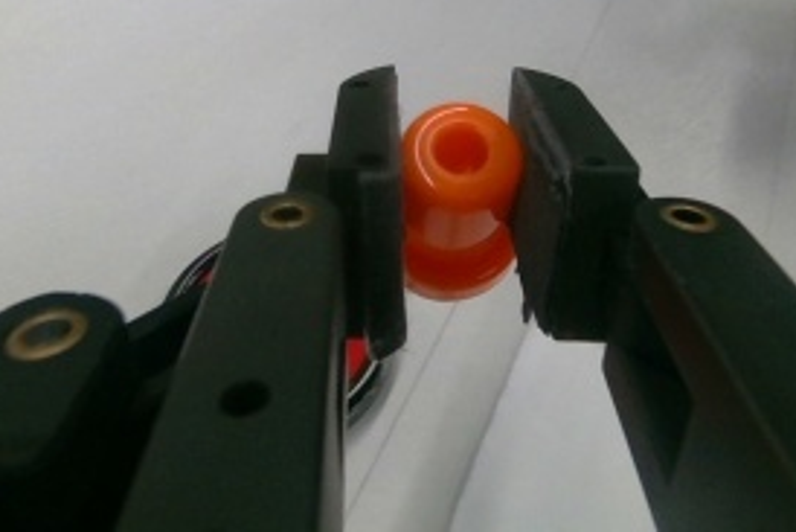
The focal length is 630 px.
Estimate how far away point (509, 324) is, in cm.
20.3
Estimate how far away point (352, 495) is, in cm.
16.6
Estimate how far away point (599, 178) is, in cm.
7.7
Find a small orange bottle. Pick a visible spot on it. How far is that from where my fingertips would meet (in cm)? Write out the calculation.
Where the fingertips would meet: at (437, 156), depth: about 10.8 cm
Small orange bottle: at (457, 143), depth: about 10.0 cm
Forward = object depth - fingertip depth = 10.0 - 10.8 = -0.8 cm
Right of the fingertips: about 0.3 cm
Down from the fingertips: about -0.2 cm
Distance = sqrt(forward^2 + right^2 + down^2) = sqrt((-0.8)^2 + 0.3^2 + (-0.2)^2) = 0.9 cm
